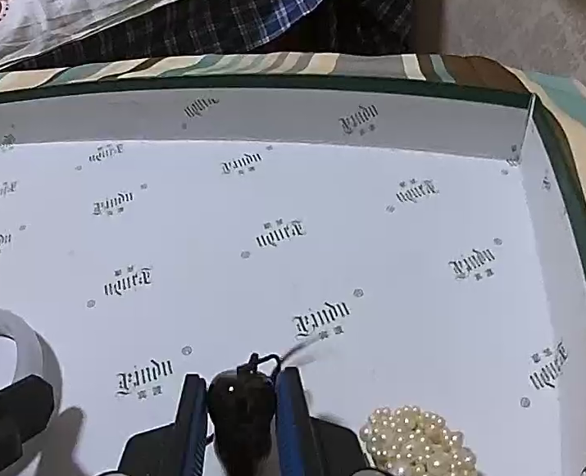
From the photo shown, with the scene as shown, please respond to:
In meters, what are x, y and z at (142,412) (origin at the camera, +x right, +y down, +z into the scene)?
(-0.044, 0.052, 0.138)

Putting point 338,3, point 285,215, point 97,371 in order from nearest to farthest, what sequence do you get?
point 97,371, point 285,215, point 338,3

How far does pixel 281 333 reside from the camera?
15.6cm

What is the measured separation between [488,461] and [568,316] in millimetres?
52

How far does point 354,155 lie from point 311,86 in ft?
0.12

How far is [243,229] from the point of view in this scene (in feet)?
0.62

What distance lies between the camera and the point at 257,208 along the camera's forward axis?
19.8 cm

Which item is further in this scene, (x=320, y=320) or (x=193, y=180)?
(x=193, y=180)

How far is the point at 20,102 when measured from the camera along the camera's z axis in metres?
0.23

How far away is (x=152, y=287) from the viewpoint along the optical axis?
173 mm

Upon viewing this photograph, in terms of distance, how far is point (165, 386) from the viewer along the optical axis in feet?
0.47

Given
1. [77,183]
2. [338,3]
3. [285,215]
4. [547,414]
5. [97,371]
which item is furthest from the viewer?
[338,3]

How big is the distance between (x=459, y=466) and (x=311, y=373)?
0.06 metres

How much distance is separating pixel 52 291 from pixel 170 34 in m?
0.56

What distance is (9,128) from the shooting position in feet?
0.81

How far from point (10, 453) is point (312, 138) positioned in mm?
175

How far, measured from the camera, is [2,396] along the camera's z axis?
4.40 inches

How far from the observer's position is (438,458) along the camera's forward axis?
106mm

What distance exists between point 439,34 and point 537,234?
801mm

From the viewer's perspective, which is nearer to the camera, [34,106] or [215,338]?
[215,338]

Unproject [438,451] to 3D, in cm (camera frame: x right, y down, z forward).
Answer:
(3.6, 5.0, 10.9)

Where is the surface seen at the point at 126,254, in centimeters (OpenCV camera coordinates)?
(-6.3, 0.6, 18.5)

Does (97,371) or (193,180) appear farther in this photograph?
(193,180)
